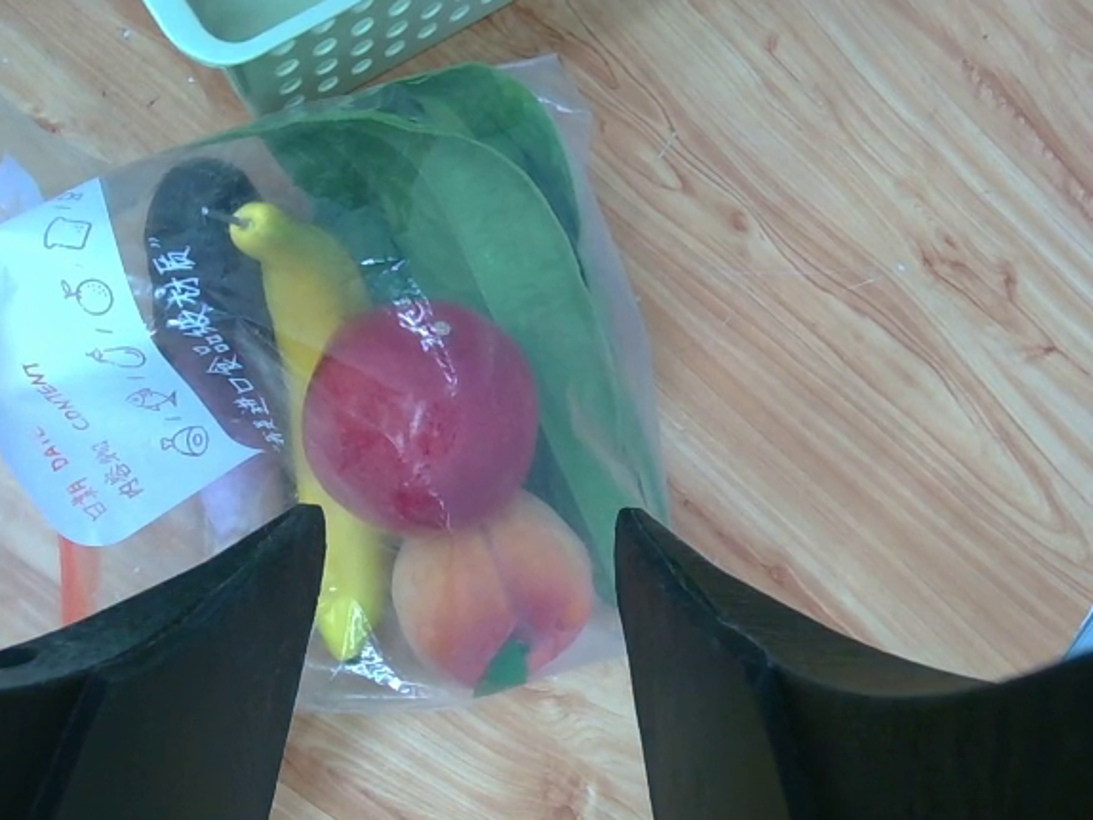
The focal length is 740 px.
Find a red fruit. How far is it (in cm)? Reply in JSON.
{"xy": [421, 400], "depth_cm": 21.4}
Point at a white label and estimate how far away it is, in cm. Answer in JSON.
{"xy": [23, 318], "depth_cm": 18.0}
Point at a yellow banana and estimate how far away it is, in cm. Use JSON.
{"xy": [311, 280], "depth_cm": 22.9}
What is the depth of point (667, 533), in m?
0.13
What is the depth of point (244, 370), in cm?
20.0
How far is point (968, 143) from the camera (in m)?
0.35
